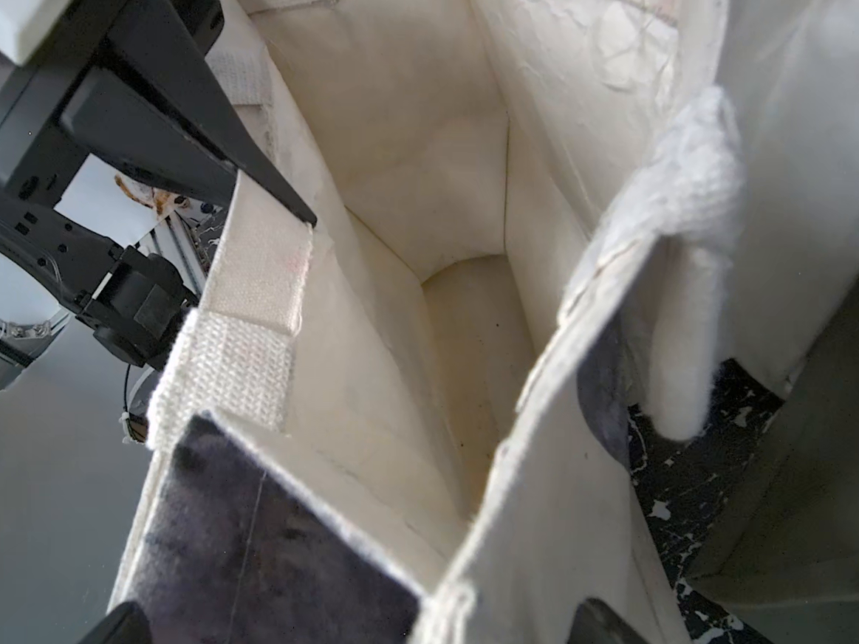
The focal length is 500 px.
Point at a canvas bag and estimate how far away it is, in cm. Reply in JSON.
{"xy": [463, 64], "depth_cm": 27.7}
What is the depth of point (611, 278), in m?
0.082
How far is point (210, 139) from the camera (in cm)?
15.3
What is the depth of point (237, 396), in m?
0.133
